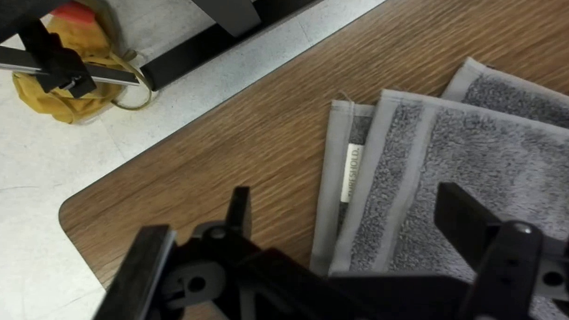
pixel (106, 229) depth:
25.7cm.
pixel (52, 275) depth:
112.0cm.
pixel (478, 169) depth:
19.0cm.
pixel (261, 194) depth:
23.4cm.
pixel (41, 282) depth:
113.0cm.
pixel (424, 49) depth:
20.3cm.
